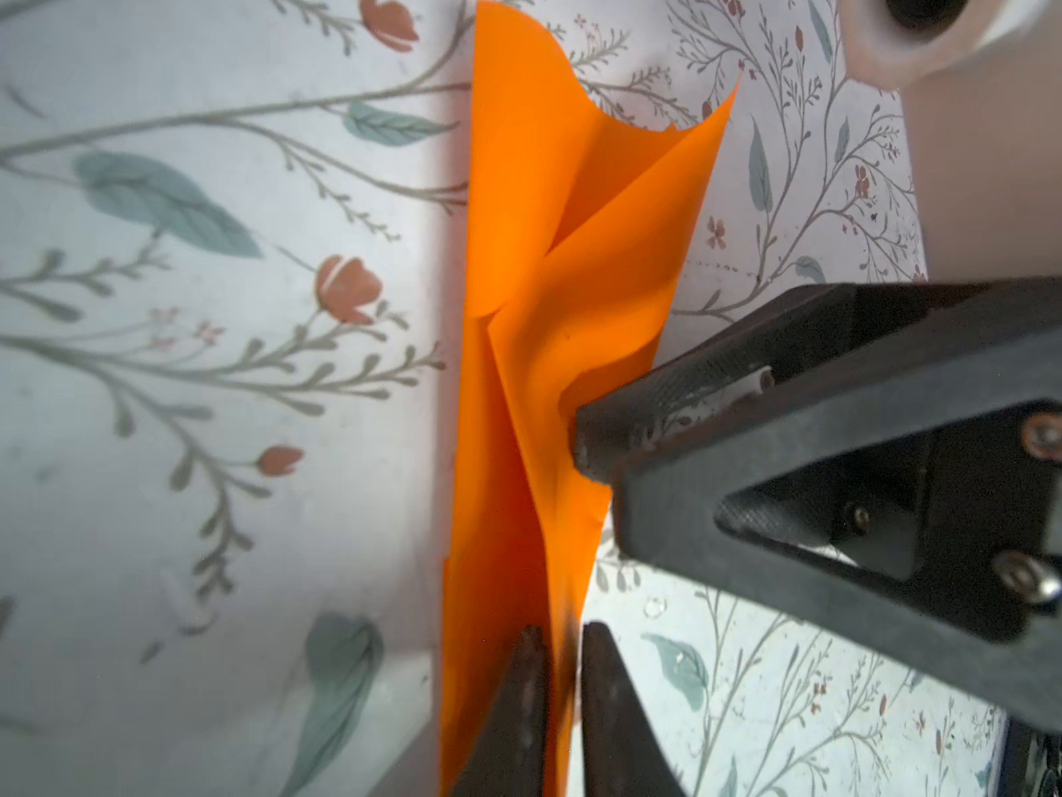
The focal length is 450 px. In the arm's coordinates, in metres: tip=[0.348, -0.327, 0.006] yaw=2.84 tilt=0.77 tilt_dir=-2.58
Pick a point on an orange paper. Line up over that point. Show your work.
Orange paper: at (586, 189)
Going straight down, the gripper lands at: (564, 652)
Offset right in the picture ≈ 0.009 m
Offset up in the picture ≈ 0.100 m
Picture right, in the arm's axes = (cos(yaw), sin(yaw)) = (cos(2.84), sin(2.84)) = (-0.955, 0.297)
Picture up, in the arm's axes = (-sin(yaw), cos(yaw)) = (-0.297, -0.955)
Move = offset right * picture right + offset up * picture up = 0.009 * (-0.955, 0.297) + 0.100 * (-0.297, -0.955) = (-0.038, -0.093) m
New position = tip + move = (0.348, -0.327) + (-0.038, -0.093) = (0.310, -0.420) m
Distance to move = sqrt((-0.038)^2 + (-0.093)^2) = 0.100 m
Already lined up (within 0.02 m)? 0.100 >= 0.02, so no
